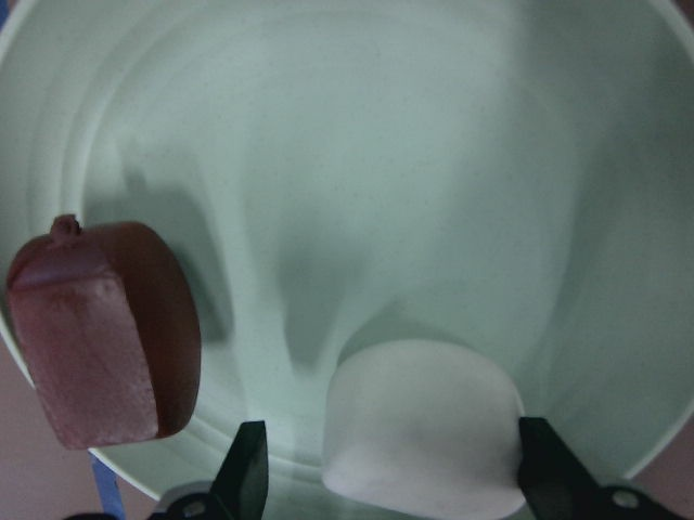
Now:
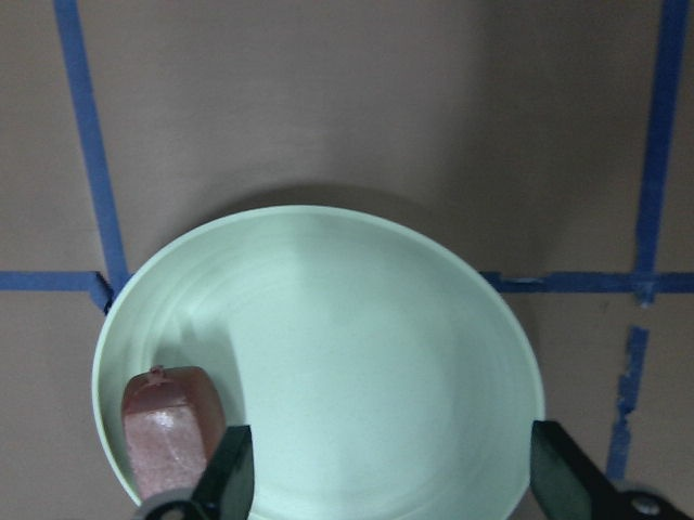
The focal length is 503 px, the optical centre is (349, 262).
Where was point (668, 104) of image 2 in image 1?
out of view
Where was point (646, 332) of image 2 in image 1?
out of view
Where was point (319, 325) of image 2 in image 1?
[346, 161]
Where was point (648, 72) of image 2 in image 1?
out of view
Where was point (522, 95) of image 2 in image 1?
out of view
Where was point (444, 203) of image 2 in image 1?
out of view
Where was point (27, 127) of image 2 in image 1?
out of view
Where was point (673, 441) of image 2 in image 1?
out of view
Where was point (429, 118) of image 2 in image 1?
out of view
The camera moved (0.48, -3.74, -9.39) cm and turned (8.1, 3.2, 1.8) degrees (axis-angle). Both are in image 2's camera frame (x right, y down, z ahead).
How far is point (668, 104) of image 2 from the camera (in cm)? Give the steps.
In image 1: out of view, so can't triangulate
Estimated depth ≈ 20.0 cm
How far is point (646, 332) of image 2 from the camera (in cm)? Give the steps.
In image 1: out of view, so can't triangulate
Estimated depth ≈ 22.9 cm
